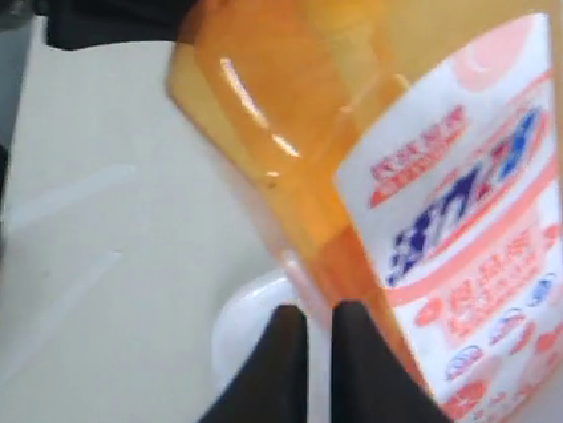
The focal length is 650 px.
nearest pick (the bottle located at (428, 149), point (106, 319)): the bottle located at (428, 149)
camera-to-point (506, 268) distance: 8.1 in
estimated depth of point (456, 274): 7.6 in
